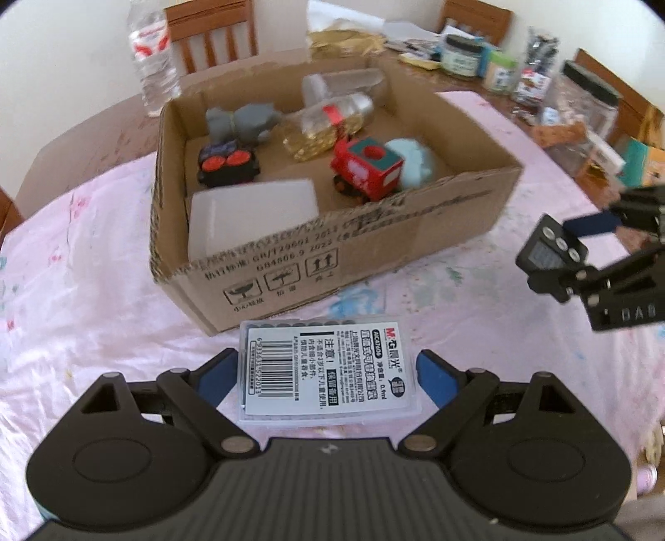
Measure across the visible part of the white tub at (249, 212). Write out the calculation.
Actual size ≈ 8.3 cm
Edge pixels: (189, 228), (316, 197)
Size in the image = √((316 − 189)² + (228 − 197)²) = 131 px
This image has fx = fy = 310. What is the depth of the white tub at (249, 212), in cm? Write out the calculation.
Distance = focal length × actual size / size in the image = 310 × 8.3 / 131 = 19.6 cm
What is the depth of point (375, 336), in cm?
15.0
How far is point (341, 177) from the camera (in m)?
0.235
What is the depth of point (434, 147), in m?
0.278
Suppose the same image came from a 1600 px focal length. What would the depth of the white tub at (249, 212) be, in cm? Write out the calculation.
Distance = focal length × actual size / size in the image = 1600 × 8.3 / 131 = 101.4 cm
